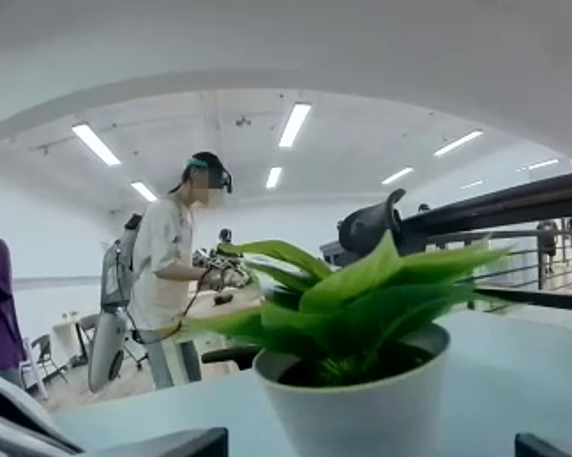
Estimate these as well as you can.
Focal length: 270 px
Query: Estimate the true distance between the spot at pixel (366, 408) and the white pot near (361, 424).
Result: 0.9 centimeters
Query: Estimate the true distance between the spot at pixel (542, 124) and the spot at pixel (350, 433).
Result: 394.8 centimeters
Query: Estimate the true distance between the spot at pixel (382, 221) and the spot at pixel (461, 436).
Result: 62.3 centimeters
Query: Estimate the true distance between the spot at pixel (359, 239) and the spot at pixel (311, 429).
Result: 79.9 centimeters
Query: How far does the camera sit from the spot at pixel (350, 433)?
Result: 8.5 centimeters
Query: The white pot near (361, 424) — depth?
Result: 8.3 centimeters
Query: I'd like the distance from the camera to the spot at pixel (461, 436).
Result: 12.9 centimeters
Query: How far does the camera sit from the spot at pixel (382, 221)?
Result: 71.0 centimeters
